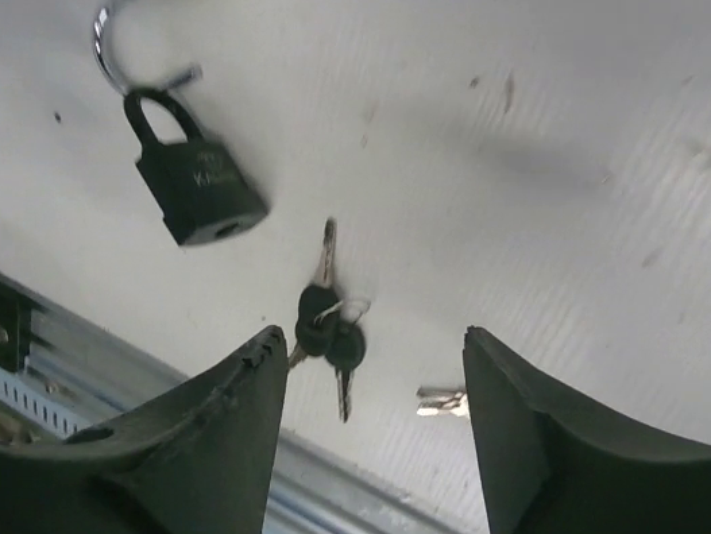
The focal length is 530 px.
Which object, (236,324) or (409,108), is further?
(236,324)

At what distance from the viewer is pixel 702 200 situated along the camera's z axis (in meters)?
0.21

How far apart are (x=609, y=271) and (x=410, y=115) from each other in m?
0.12

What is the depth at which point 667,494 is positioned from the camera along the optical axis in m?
0.05

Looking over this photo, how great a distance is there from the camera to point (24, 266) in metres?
0.39

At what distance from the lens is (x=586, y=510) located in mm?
61

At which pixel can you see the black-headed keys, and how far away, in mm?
(329, 327), 287 mm

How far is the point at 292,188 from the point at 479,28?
0.12 metres

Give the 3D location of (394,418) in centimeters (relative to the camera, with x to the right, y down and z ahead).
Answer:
(2.3, 8.9, 30.5)

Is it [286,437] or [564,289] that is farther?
[286,437]

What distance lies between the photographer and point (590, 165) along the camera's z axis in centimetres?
22.8

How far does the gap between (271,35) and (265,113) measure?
3.9 cm

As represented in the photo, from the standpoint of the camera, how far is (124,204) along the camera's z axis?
33.8 cm

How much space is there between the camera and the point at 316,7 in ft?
0.84

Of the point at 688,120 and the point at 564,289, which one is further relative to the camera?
the point at 564,289

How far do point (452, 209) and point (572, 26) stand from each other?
0.309 feet

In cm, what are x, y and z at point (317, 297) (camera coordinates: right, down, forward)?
(-2.0, 1.7, 28.8)

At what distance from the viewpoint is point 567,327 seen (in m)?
0.25
